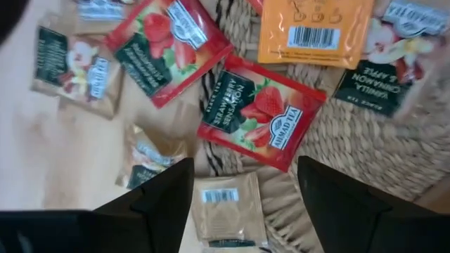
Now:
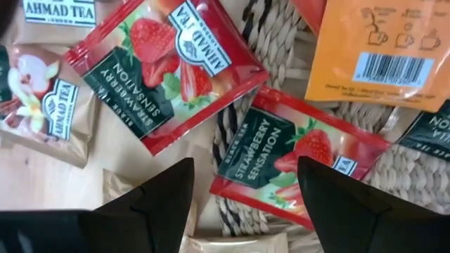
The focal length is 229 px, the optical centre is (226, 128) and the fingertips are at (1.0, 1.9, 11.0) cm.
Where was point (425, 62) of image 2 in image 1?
[334, 32]
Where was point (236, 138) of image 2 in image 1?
[213, 93]
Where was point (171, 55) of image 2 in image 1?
[168, 35]
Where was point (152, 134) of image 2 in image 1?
[158, 93]
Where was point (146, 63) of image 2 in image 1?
[153, 42]
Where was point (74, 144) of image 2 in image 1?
[106, 102]
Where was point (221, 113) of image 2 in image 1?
[204, 77]
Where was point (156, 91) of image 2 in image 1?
[160, 61]
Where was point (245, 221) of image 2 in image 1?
[226, 164]
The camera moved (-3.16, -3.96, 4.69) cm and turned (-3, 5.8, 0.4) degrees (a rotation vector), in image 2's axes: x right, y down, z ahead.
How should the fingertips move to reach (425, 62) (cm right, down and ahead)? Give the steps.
In image 1: (334, 32)
Lens distortion: small
Without the rotation = (334, 32) rotated by (3, -5.8, -0.4) degrees = (308, 21)
Parallax in x = 308 - 425 = -117 px
Pixels from centre = 308 - 226 = 82 px
Depth = (focal length * move right - pixels from centre * move ahead) / parallax = (229 * (-3.16) - 82 * 4.69) / (-117) = (-723.64 - 384.58) / (-117) = -1108.22 / (-117) = 9.5 cm
Right of the camera: about 8.4 cm
Down from the camera: about -2.8 cm
From the fingertips = (right, down, depth) - fingertips = (8.4, -2.8, 9.5) - (1.0, 1.9, 11.0) = (7.4, -4.7, -1.5) cm
Would the fingertips close on that exact spot? no
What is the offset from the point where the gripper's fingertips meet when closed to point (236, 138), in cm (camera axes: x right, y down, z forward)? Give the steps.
In image 1: (213, 93)
Lens distortion: small
Without the rotation = (213, 93) rotated by (3, -5.8, -0.4) degrees = (189, 80)
Parallax in y = 80 - 138 = -58 px
Pixels from centre = 80 - 128 = -48 px
Depth = (focal length * move down - pixels from centre * move ahead) / parallax = (229 * (-3.96) - (-48) * 4.69) / (-58) = (-906.84 - (-225.12)) / (-58) = -681.72 / (-58) = 11.8 cm
Right of the camera = (x - centre x) * depth / focal length = (236 - 226) * 11.8 / 229 = 0.5 cm
Down from the camera = (y - centre y) * depth / focal length = (138 - 128) * 11.8 / 229 = 0.5 cm
From the fingertips = (right, down, depth) - fingertips = (0.5, 0.5, 11.8) - (1.0, 1.9, 11.0) = (-0.5, -1.4, 0.8) cm
Would the fingertips close on that exact spot? maybe
